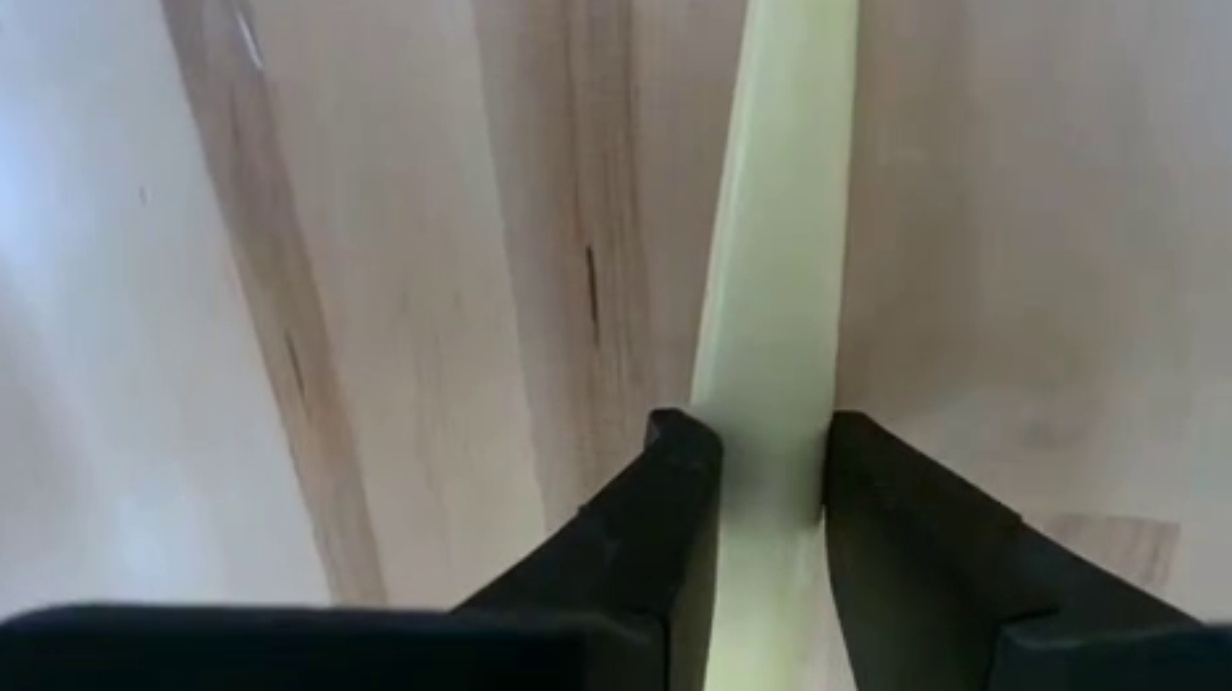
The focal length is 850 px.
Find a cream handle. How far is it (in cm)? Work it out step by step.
Pixel: (765, 382)
Opposite edges: (706, 303), (839, 312)
Apparent size = √((839 - 706)² + (312 - 303)²) = 133 px
Real size ≈ 1.4 cm
Distance = focal length · real size / apparent size = 850 · 1.4 / 133 = 8.9 cm
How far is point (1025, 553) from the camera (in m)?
0.067
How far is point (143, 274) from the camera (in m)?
0.112
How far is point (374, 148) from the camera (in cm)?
9.7
